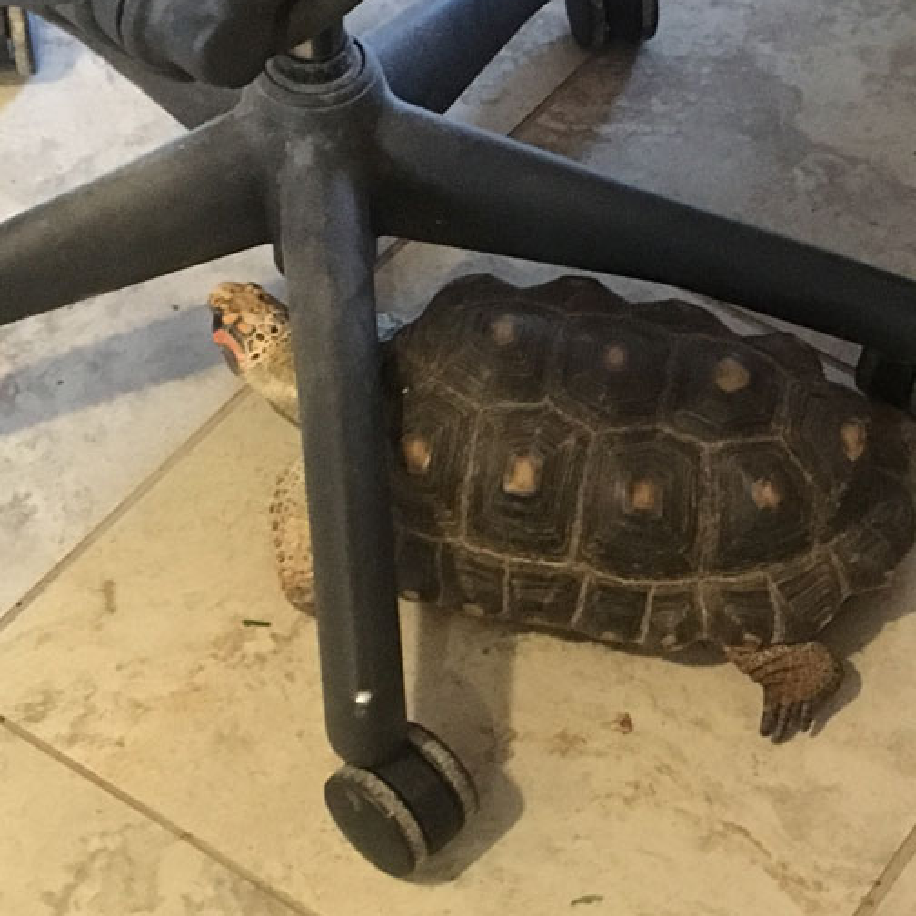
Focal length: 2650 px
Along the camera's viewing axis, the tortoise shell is 4.3 feet out.
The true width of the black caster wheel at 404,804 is 0.2 feet.
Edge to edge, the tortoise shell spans 0.6 feet.
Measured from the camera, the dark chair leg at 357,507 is 4.1 feet away.
